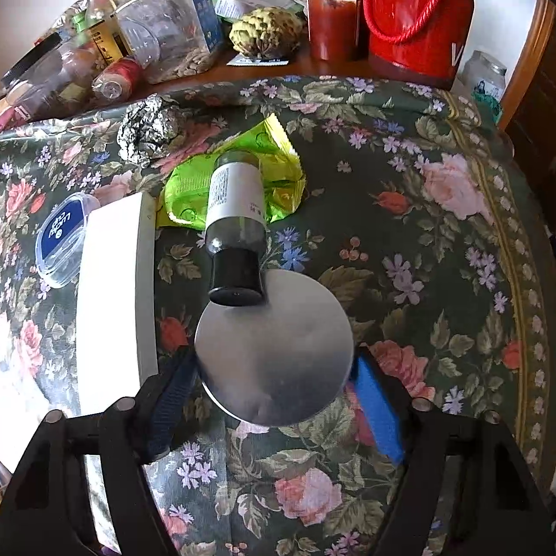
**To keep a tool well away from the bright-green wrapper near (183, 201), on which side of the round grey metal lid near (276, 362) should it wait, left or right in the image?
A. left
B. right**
B.

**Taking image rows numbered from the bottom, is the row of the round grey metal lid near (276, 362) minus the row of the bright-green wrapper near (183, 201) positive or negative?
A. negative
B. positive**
A.

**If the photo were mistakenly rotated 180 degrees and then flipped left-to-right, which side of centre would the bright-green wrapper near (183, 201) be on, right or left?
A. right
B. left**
B.

